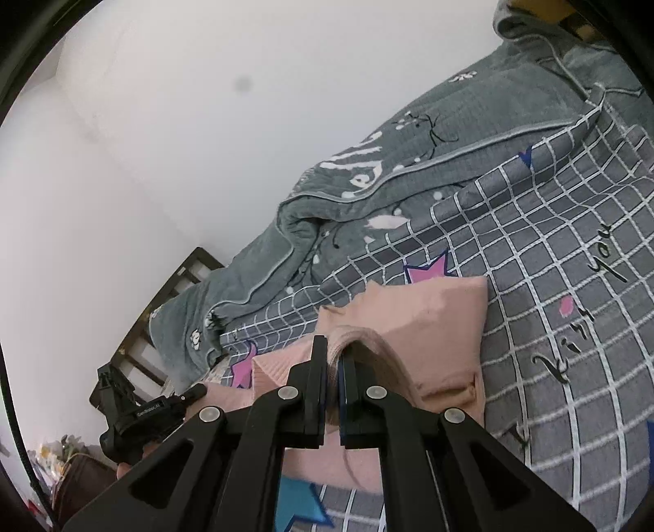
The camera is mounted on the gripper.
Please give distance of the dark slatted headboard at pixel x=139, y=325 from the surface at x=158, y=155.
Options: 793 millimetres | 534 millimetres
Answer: 793 millimetres
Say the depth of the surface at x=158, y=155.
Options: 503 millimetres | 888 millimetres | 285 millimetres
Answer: 888 millimetres
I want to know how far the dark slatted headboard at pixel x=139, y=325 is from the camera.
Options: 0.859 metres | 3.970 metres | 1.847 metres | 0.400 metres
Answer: 0.859 metres
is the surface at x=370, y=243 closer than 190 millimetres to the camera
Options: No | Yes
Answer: No
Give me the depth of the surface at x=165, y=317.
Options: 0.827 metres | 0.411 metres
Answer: 0.827 metres
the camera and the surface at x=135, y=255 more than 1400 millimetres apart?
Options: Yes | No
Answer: No
